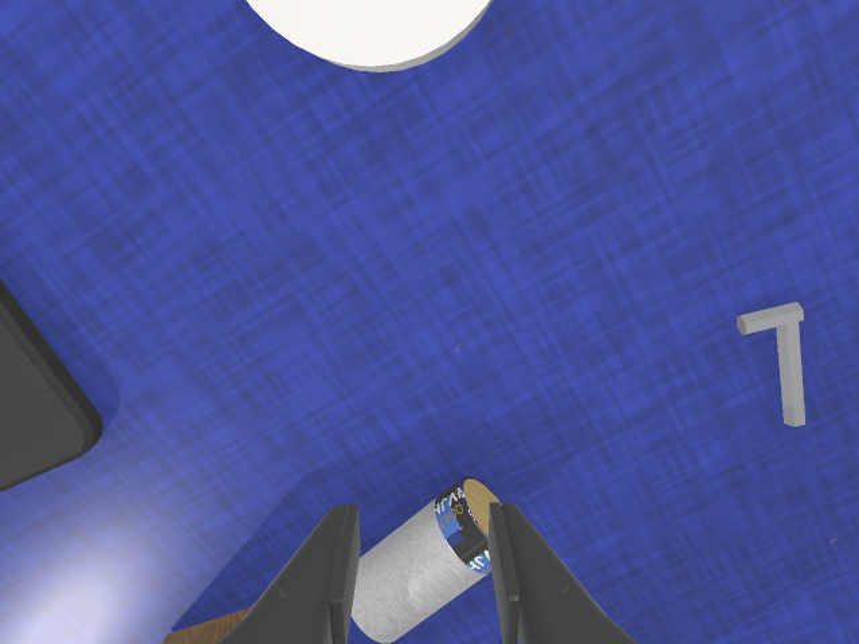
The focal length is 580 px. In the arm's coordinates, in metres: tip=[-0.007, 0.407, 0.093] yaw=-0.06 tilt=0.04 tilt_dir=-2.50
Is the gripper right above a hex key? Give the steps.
Hex key: at (787, 353)
Where the gripper would land: (429, 410)
Gap right in the picture ≈ 0.099 m
Gap up in the picture ≈ 0.021 m
Picture right, in the arm's axes = (cos(yaw), sin(yaw)) = (cos(-0.06), sin(-0.06)) = (0.998, -0.060)
Picture up, in the arm's axes = (-sin(yaw), cos(yaw)) = (0.060, 0.998)
Move = gap right · picture right + gap up · picture up = 0.099 · (0.998, -0.060) + 0.021 · (0.060, 0.998) = (0.100, 0.015) m
New position = tip + move = (-0.007, 0.407) + (0.100, 0.015) = (0.093, 0.422) m
Distance to move = √(0.100² + 0.015²) = 0.101 m
Lined up (within 0.02 m)? 0.101 ≥ 0.02, so no
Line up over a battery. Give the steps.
Battery: at (424, 562)
Where the gripper would land: (429, 410)
Gap right in the picture ≈ -0.001 m
Gap up in the picture ≈ -0.035 m
Picture right, in the arm's axes = (cos(yaw), sin(yaw)) = (cos(-0.06), sin(-0.06)) = (0.998, -0.060)
Picture up, in the arm's axes = (-sin(yaw), cos(yaw)) = (0.060, 0.998)
Move = gap right · picture right + gap up · picture up = -0.001 · (0.998, -0.060) + (-0.035) · (0.060, 0.998) = (-0.003, -0.035) m
New position = tip + move = (-0.007, 0.407) + (-0.003, -0.035) = (-0.010, 0.372) m
Distance to move = √((-0.003)² + (-0.035)²) = 0.035 m
Lined up before the move (within 0.02 m)? 0.035 ≥ 0.02, so no
